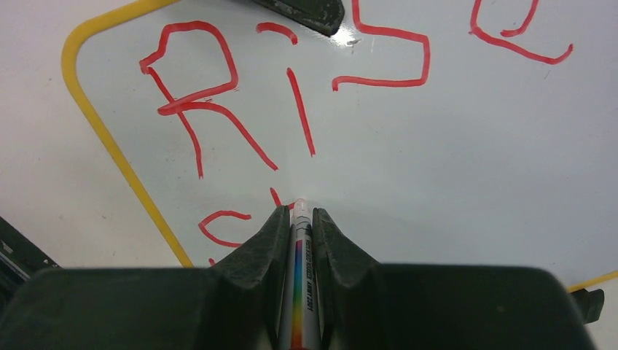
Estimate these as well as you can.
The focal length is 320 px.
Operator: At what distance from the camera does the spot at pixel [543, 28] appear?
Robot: 16.3 centimetres
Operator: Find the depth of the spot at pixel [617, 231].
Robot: 22.9 centimetres
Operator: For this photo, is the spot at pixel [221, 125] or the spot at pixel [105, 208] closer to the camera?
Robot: The spot at pixel [221, 125]
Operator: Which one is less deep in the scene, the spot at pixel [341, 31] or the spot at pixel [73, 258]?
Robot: The spot at pixel [341, 31]
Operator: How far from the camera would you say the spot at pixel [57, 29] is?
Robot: 37.1 centimetres
